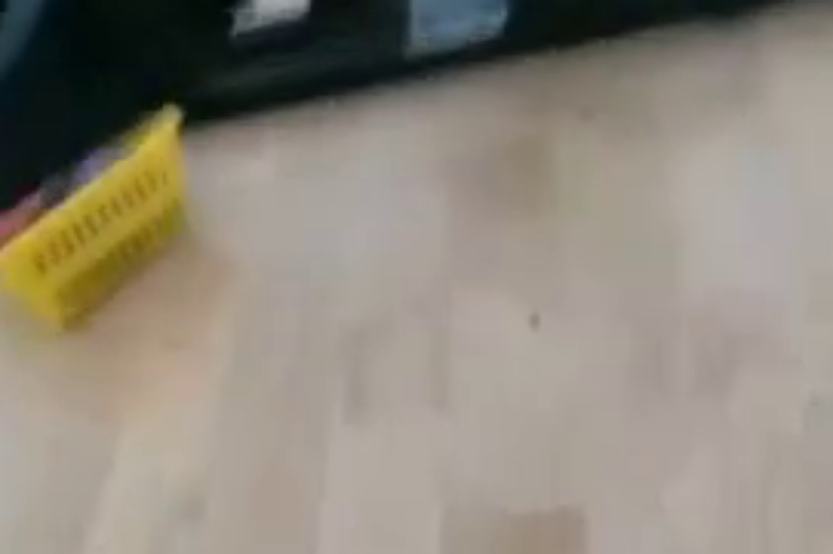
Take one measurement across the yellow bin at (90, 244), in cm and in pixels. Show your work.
Actual size ~ 9.9 cm
Opposite edges: (20, 299), (184, 159)
Apparent size = sqrt((184 - 20)**2 + (299 - 159)**2) = 216 px
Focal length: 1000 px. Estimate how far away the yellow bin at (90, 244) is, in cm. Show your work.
Distance from the camera = focal length * actual size / apparent size = 1000 * 9.9 / 216 = 45.8 cm
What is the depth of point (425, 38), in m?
0.51
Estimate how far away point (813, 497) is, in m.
0.31
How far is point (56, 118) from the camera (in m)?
0.23
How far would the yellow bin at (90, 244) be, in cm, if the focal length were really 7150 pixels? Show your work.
Distance from the camera = focal length * actual size / apparent size = 7150 * 9.9 / 216 = 327.7 cm
